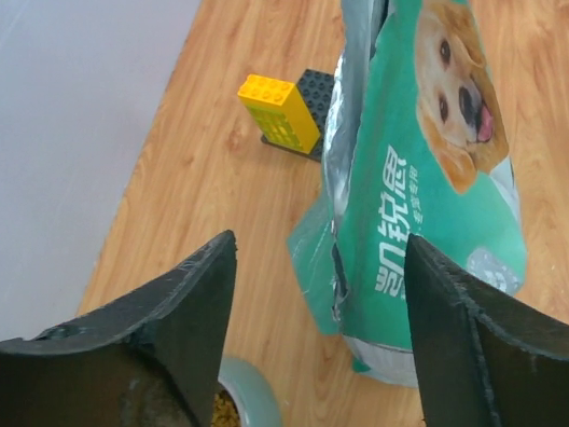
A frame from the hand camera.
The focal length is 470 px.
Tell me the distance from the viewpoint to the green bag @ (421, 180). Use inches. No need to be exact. Approximately 9 in.
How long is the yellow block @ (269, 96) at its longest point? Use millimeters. close to 114 mm
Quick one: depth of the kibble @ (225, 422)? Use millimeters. The camera is 440 mm from the kibble @ (225, 422).
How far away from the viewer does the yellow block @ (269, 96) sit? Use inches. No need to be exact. The camera is 20 in from the yellow block @ (269, 96).
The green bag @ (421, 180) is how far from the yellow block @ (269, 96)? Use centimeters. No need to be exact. My estimate is 33 cm.
